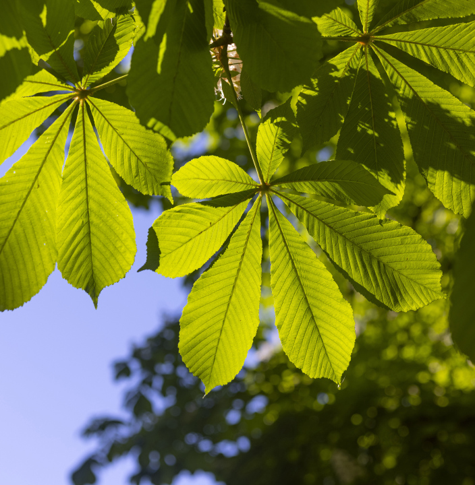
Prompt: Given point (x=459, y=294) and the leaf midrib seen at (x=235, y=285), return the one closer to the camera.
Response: point (x=459, y=294)

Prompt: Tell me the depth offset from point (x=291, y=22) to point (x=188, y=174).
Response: about 9.9 cm

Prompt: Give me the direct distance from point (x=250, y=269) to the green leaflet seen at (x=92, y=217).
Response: about 12.6 cm

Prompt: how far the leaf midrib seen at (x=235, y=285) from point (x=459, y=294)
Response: about 20.6 cm

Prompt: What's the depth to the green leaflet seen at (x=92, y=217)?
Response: about 44.3 cm

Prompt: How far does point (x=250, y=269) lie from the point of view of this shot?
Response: about 45.8 cm

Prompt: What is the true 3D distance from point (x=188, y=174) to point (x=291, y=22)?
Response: about 14.7 cm

